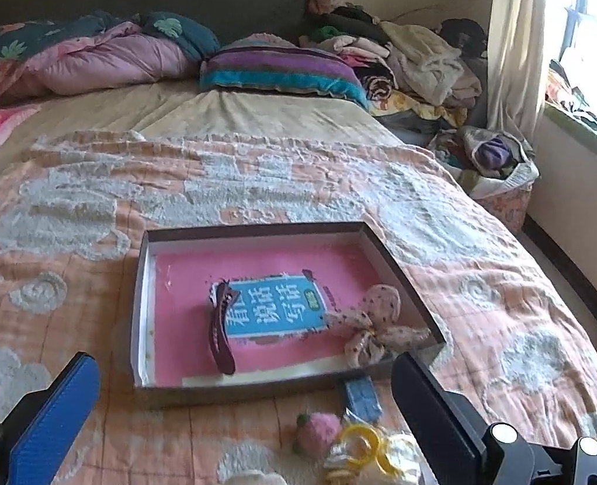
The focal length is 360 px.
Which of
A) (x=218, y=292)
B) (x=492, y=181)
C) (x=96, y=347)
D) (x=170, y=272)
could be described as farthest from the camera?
(x=492, y=181)

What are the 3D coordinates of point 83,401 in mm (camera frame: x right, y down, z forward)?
(-62, 47, 85)

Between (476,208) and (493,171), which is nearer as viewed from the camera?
(476,208)

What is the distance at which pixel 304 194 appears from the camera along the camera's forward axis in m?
0.614

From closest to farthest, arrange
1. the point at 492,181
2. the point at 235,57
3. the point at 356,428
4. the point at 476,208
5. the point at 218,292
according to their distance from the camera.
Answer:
the point at 356,428
the point at 218,292
the point at 476,208
the point at 235,57
the point at 492,181

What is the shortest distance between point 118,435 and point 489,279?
52.7cm

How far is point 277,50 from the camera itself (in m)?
1.205

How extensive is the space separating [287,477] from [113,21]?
5.084 ft

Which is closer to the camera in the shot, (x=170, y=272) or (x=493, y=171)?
(x=170, y=272)

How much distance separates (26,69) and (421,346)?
4.456ft

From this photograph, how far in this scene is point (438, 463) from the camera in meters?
0.076

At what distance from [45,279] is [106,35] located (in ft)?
3.809

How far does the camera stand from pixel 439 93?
1624 millimetres

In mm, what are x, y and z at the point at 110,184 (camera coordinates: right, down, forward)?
(-317, -104, 551)

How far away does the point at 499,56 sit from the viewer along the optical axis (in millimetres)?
1519

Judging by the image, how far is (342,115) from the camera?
3.599 ft

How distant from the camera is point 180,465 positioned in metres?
0.237

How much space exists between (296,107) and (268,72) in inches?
7.73

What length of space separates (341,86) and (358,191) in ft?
2.503

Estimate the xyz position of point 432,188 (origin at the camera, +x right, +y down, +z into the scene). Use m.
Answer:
(0.298, -0.120, 0.751)

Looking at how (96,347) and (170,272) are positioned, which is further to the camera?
(170,272)

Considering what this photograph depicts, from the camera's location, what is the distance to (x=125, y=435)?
0.243m

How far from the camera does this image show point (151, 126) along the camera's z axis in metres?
0.805
